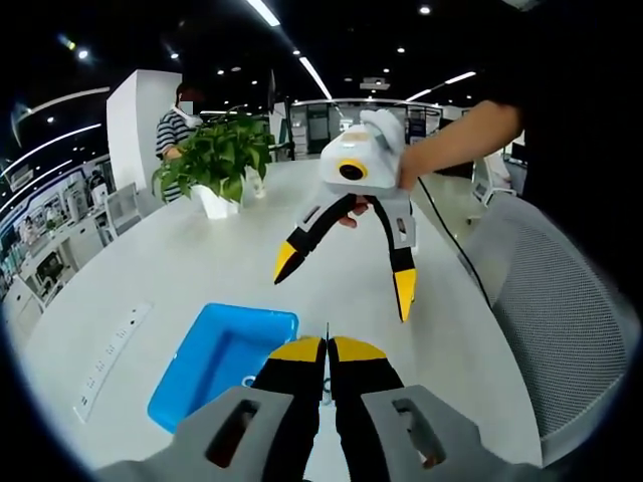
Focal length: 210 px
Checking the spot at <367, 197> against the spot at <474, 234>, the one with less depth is the spot at <367, 197>.
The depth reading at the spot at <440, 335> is 22 cm.
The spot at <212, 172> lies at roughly 49 cm from the camera.
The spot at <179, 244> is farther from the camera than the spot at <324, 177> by 27 cm.
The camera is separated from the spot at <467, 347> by 20 cm.
